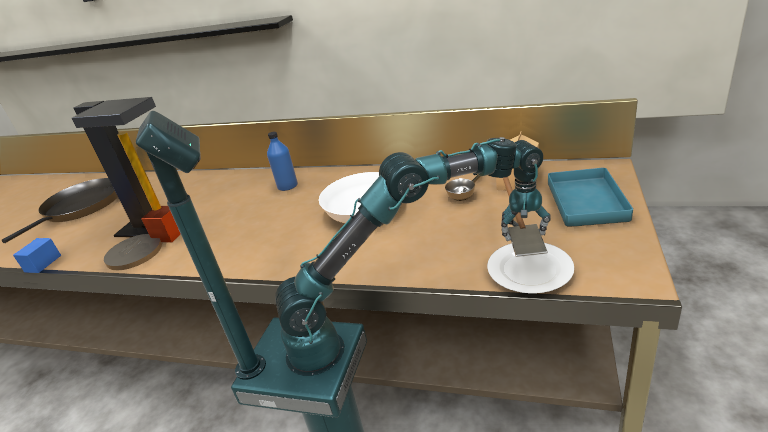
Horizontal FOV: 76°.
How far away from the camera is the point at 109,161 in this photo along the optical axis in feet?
6.590

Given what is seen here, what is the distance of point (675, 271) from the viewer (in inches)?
104.34

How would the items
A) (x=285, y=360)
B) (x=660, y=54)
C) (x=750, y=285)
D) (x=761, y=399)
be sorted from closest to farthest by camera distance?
(x=285, y=360)
(x=761, y=399)
(x=660, y=54)
(x=750, y=285)

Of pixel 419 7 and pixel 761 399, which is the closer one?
pixel 761 399

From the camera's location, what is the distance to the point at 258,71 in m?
2.910

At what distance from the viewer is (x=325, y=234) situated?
1913 millimetres

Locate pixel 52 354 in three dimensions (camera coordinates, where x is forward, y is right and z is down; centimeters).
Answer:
(287.4, -193.3, 80.8)

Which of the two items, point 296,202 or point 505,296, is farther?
point 296,202

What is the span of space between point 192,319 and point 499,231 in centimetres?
152.6

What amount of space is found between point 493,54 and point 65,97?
2.884m

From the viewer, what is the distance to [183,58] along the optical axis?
2990 mm

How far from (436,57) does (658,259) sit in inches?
61.94

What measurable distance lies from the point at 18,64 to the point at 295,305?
3.293m

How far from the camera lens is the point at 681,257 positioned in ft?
8.977

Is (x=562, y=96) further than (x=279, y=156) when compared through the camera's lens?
Yes

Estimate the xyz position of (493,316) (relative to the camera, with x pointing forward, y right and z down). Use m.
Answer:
(1.512, 0.336, 0.308)

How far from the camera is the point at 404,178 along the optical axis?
1218 millimetres

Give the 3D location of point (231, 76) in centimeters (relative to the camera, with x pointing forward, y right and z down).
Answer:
(297.4, -92.0, -84.2)

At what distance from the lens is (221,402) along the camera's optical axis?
2.377 metres

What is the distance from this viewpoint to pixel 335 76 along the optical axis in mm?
2805

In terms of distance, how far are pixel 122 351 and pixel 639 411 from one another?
2119 millimetres

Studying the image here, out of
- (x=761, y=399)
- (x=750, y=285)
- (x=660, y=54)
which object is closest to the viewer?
(x=761, y=399)

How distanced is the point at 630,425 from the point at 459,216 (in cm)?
89.9
